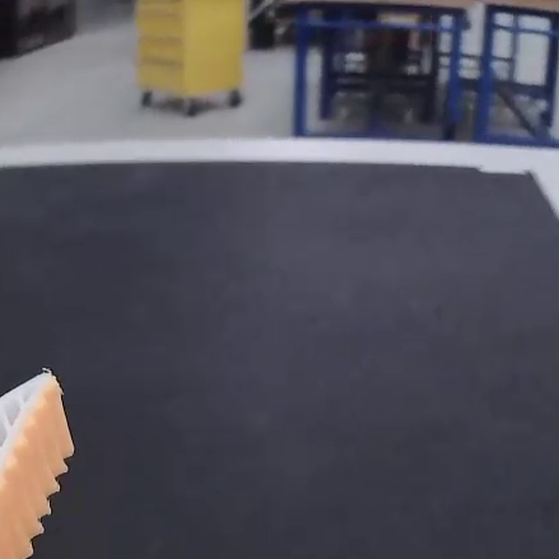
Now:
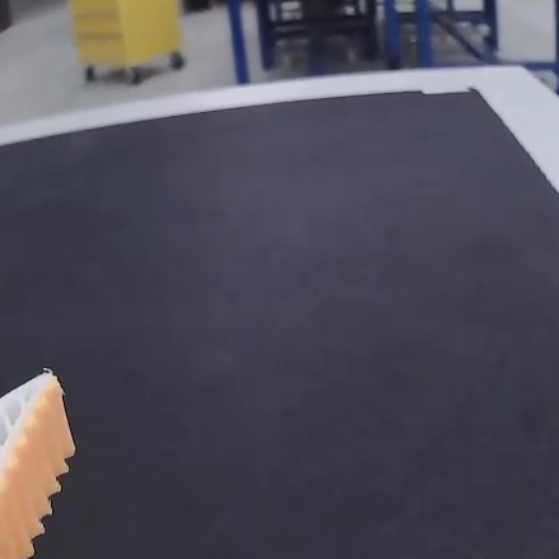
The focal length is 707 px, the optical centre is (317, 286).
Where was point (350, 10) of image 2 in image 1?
[413, 69]
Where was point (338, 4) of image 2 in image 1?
[402, 61]
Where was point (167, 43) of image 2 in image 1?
[228, 79]
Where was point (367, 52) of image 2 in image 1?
[423, 115]
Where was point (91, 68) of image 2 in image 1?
[148, 93]
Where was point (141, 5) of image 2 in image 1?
[207, 37]
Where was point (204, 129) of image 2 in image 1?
[260, 178]
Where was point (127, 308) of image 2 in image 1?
[167, 352]
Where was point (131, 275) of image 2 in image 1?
[174, 319]
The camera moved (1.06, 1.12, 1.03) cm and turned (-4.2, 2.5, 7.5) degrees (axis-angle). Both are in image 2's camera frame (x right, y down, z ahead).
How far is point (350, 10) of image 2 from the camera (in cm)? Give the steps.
Match in image 1: (413, 69)
Lens distortion: too large to triangulate
Depth ≈ 402.6 cm
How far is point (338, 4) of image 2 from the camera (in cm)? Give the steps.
Match in image 1: (402, 61)
Lens distortion: too large to triangulate
Depth ≈ 402.5 cm
